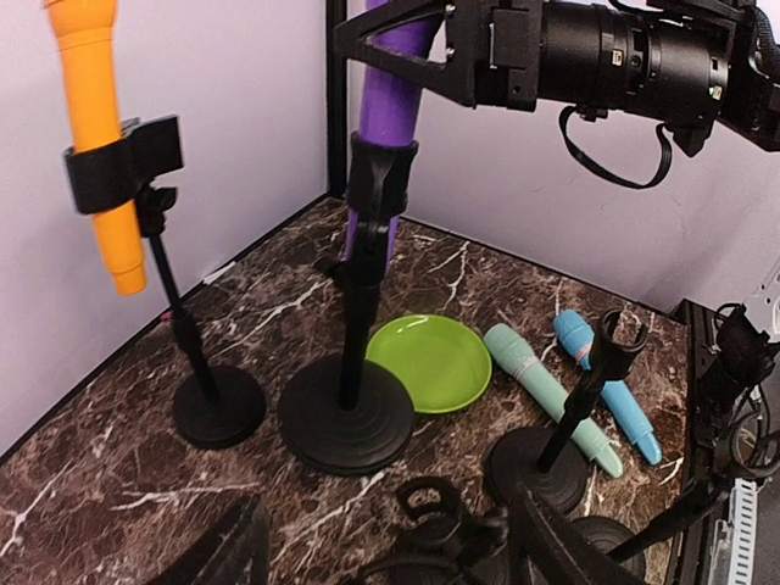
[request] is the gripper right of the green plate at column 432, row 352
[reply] No.
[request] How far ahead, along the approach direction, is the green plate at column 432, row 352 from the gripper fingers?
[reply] About 37.7 centimetres.
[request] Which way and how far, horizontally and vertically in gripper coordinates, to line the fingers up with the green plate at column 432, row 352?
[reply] Right 6.0 centimetres, down 18.7 centimetres.
